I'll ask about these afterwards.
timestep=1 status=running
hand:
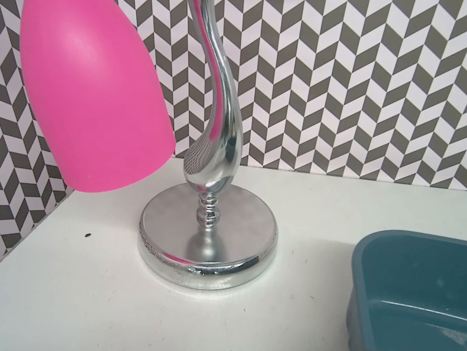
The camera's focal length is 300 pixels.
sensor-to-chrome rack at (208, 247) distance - 277 mm
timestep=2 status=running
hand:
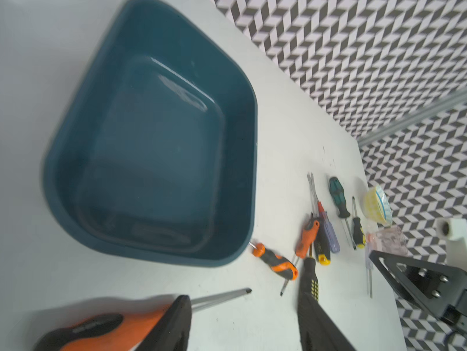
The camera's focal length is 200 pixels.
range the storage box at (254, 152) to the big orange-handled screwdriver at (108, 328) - 208 mm
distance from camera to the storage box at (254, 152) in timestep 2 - 242 mm
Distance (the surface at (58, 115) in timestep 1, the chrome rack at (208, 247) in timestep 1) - 171 mm
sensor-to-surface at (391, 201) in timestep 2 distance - 730 mm
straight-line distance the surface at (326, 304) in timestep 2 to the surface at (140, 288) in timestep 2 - 344 mm
